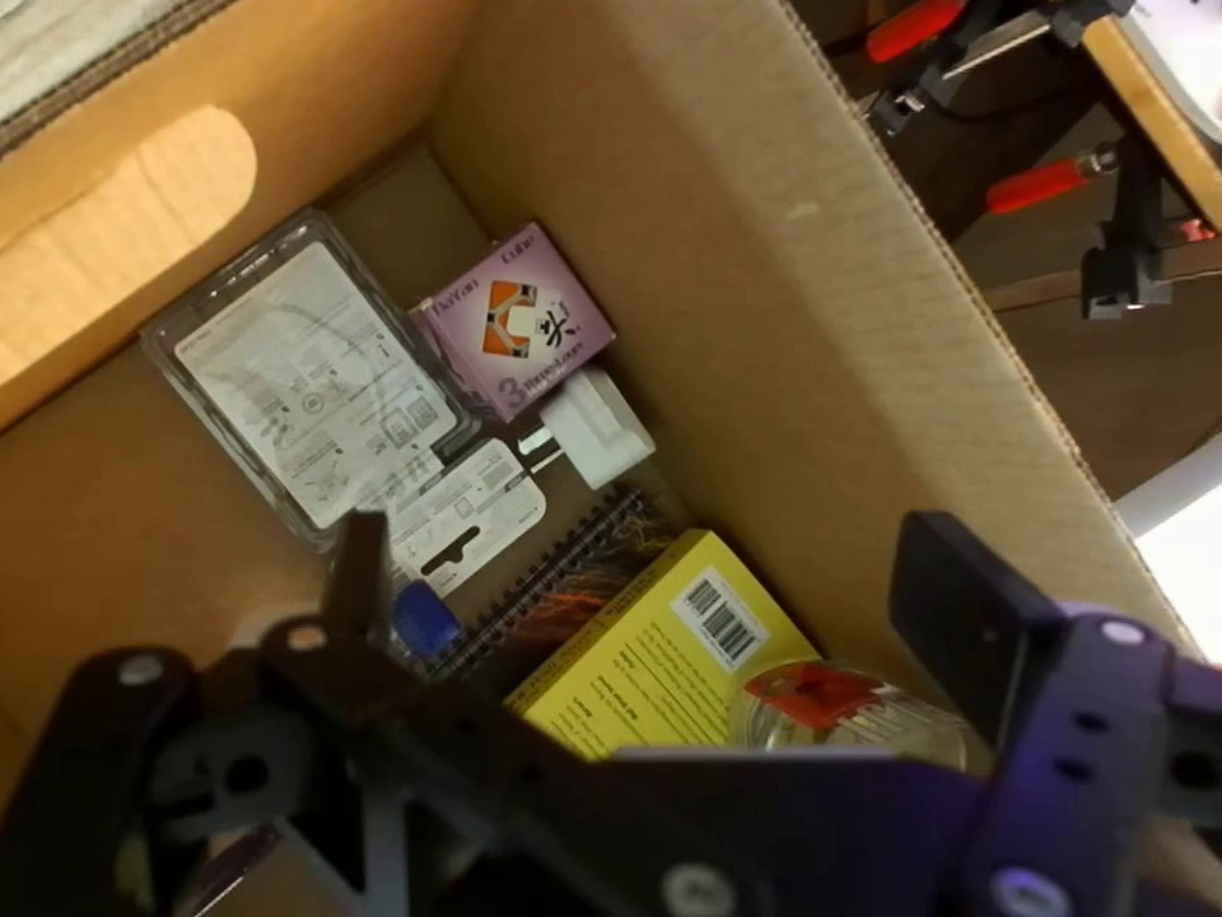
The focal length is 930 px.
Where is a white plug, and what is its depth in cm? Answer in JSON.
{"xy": [596, 428], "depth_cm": 40.3}
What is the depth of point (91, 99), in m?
0.175
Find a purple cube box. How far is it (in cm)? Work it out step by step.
Pixel: (519, 317)
Opposite edges: (453, 371), (577, 277)
Span in pixels = √((577 − 453)² + (371 − 277)²) = 156 px
True span ≈ 6.5 cm
Depth = focal length × true span ÷ span in pixels = 930 × 6.5 ÷ 156 = 38.8 cm
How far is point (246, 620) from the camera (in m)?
0.429
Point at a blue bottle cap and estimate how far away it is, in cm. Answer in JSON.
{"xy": [425, 620], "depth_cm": 39.5}
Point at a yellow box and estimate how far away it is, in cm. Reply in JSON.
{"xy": [674, 651], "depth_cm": 43.0}
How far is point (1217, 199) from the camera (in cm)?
47.1
